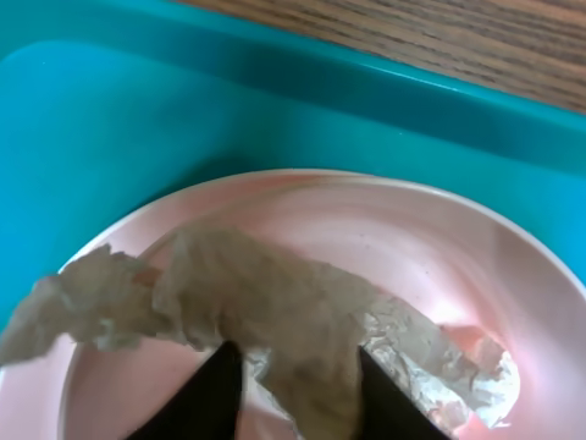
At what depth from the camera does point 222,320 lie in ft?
0.29

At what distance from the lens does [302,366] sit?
0.275 feet

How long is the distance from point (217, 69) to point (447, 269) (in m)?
0.09

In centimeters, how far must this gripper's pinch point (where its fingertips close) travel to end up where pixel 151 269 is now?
4.0

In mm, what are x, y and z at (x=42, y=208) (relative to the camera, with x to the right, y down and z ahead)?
(-81, -4, 128)

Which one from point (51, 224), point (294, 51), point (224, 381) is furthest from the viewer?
point (51, 224)

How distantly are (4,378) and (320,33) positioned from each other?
0.447 feet

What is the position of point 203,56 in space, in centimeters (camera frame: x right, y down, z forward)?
(-2.6, -4.7, 11.4)

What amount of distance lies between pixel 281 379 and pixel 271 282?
0.069ft

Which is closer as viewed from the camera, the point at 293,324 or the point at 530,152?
the point at 293,324

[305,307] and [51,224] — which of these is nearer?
[305,307]

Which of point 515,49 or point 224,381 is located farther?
point 515,49

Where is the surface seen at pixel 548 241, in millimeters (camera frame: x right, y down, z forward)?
(81, 7, 125)

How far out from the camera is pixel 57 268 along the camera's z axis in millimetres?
131

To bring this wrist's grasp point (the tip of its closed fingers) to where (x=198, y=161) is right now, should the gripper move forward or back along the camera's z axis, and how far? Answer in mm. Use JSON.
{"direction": "forward", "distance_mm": 29}

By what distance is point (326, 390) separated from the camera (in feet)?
0.27

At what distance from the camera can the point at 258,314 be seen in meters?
0.09

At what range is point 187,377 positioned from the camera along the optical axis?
0.12 metres

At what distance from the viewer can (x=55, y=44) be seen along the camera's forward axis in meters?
0.12

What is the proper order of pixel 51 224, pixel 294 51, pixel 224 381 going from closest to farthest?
pixel 224 381 < pixel 294 51 < pixel 51 224

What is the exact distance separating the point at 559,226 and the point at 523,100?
0.04m

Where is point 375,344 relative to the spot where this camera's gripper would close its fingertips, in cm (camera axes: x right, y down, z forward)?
(2.2, -0.2, 0.7)

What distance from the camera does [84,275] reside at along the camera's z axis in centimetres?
9.9

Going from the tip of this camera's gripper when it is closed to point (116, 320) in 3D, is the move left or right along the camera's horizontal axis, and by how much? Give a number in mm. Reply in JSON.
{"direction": "left", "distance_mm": 42}

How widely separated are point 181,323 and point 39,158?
7.7 centimetres

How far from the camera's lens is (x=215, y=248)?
9.3 centimetres

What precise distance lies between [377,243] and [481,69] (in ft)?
0.21
